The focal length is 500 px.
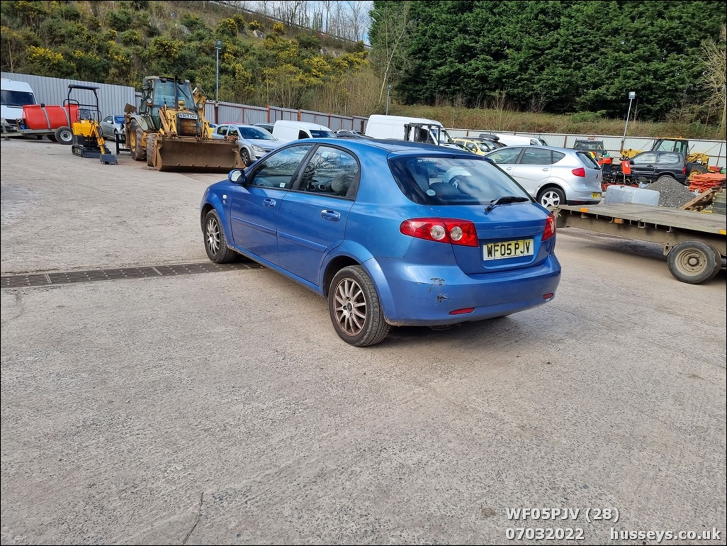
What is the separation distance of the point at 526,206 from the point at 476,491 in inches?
97.9

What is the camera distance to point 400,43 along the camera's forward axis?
663 inches

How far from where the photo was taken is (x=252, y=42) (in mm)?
38344

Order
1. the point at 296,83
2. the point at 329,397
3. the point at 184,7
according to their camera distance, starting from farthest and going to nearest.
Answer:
the point at 296,83
the point at 184,7
the point at 329,397

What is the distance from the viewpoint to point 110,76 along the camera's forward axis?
1964 cm

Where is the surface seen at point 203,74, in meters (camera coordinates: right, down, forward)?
(-8.90, -11.01, 28.00)

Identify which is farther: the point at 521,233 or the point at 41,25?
the point at 521,233

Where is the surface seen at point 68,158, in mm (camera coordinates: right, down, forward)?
(-9650, -3756, 16484)

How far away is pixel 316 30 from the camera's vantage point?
38938 mm

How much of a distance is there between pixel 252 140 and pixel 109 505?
19.3 meters

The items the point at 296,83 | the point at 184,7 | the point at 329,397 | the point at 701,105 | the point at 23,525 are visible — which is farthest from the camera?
the point at 296,83

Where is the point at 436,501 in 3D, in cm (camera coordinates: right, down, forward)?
(35, 109, 240)

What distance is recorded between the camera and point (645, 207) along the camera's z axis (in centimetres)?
833

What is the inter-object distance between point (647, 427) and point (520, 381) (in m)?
0.88

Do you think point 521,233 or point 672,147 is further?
point 672,147

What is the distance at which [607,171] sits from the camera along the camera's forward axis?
78.0 ft

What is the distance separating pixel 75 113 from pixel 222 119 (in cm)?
1531

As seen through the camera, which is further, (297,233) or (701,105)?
(297,233)

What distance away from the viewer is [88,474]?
2.42 meters

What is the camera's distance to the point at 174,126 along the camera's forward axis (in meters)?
16.6

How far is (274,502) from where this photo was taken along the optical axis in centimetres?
234

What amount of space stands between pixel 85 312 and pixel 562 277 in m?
5.59

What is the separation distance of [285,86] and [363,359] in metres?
35.3
